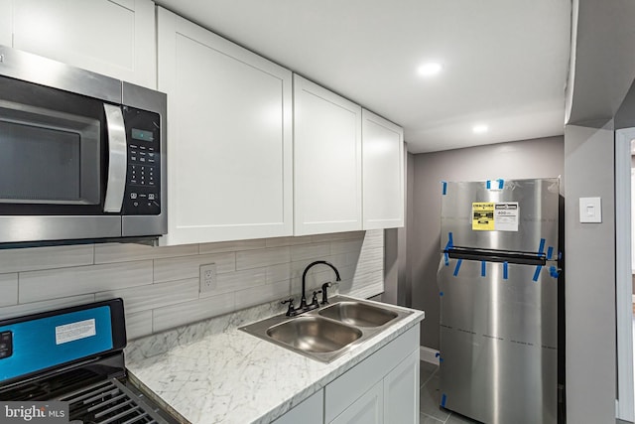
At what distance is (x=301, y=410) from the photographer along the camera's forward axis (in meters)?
1.06

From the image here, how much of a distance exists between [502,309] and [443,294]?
416 mm

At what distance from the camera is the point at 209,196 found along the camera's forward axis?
116cm

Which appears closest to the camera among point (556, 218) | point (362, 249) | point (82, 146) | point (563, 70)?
point (82, 146)

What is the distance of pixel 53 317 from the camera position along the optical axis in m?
1.01

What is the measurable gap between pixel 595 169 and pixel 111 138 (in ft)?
7.87

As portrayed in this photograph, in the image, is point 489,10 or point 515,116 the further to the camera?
point 515,116

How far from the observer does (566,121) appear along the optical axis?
6.18 feet

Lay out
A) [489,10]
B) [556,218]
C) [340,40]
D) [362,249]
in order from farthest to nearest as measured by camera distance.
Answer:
[362,249]
[556,218]
[340,40]
[489,10]

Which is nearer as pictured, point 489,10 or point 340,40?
point 489,10

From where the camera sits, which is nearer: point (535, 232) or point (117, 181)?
point (117, 181)

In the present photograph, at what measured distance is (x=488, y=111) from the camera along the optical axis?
2.09 m

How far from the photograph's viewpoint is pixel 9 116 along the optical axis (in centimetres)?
72

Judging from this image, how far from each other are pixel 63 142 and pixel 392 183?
6.39 feet

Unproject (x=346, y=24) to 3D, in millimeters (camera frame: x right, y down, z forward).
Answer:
(108, -690, 1160)

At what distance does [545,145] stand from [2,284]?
3516 millimetres

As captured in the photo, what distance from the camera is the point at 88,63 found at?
2.92ft

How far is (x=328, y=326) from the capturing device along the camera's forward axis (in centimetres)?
178

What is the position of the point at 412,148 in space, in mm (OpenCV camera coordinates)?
(965, -647, 3211)

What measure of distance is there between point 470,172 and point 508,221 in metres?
1.02

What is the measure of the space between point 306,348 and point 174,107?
1.36 m

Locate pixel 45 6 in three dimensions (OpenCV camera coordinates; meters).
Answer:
(-0.71, -0.53, 0.82)

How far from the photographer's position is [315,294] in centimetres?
198
